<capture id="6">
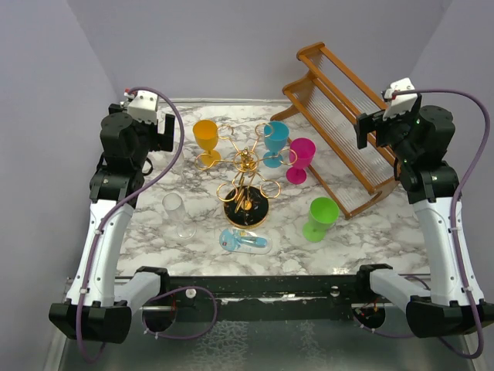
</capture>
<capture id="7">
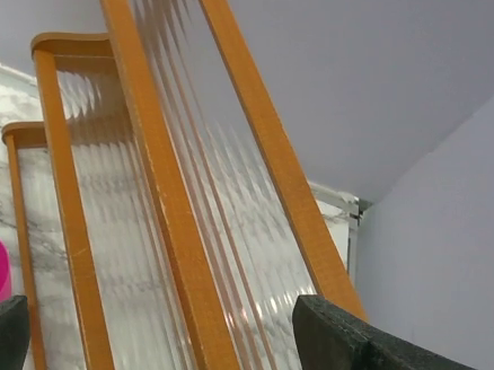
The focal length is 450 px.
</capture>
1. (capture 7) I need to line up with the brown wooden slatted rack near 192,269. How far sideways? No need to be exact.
13 millimetres right.
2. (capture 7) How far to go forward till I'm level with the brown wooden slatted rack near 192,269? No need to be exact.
~62 millimetres.
